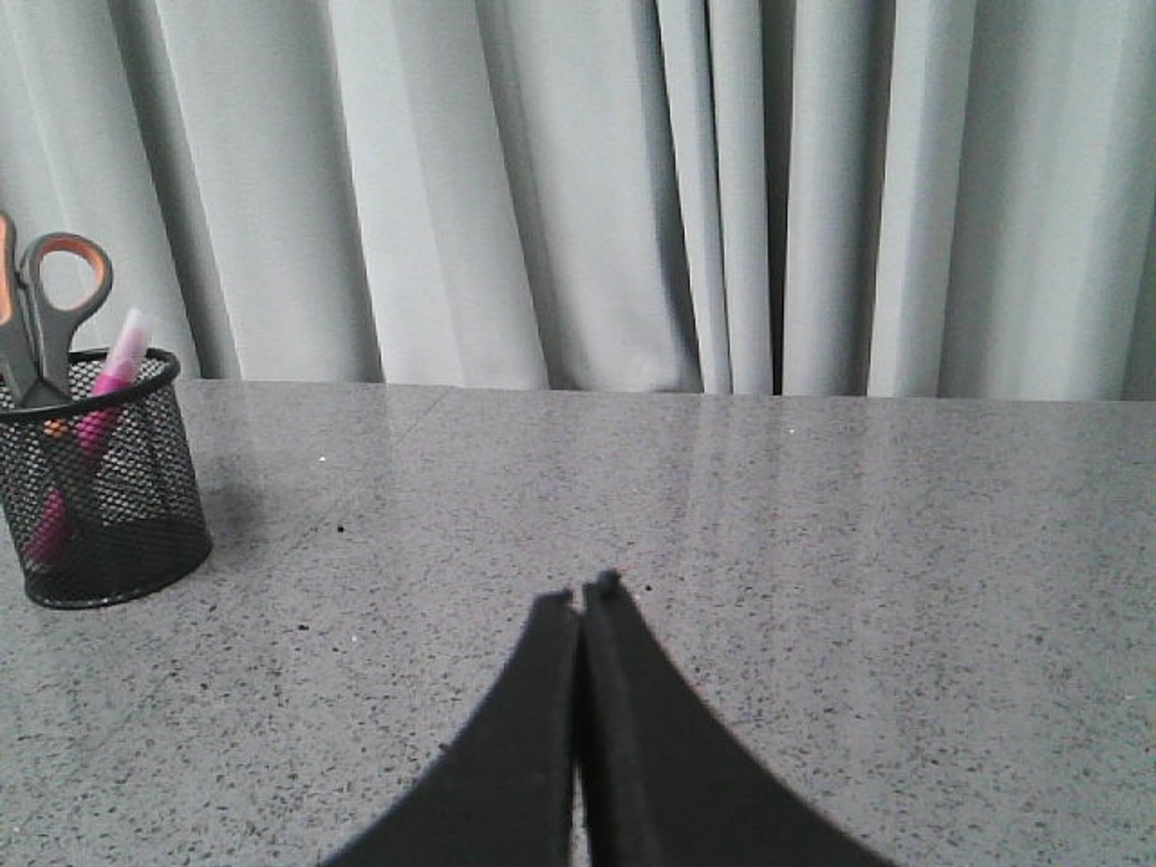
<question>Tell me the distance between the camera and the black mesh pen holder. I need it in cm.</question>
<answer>~39.7 cm</answer>
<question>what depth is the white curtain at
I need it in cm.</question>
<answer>~57.8 cm</answer>
